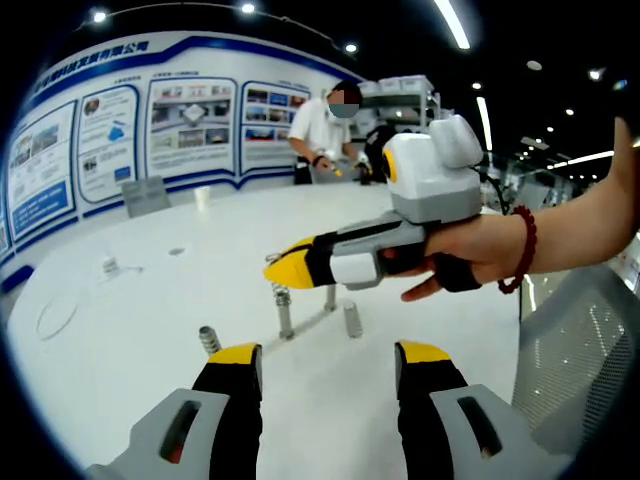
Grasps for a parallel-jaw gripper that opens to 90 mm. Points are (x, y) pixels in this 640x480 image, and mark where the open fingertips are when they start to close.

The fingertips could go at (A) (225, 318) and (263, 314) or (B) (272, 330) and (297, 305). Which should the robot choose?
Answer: B

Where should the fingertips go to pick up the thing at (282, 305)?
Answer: [[258, 318], [311, 315]]

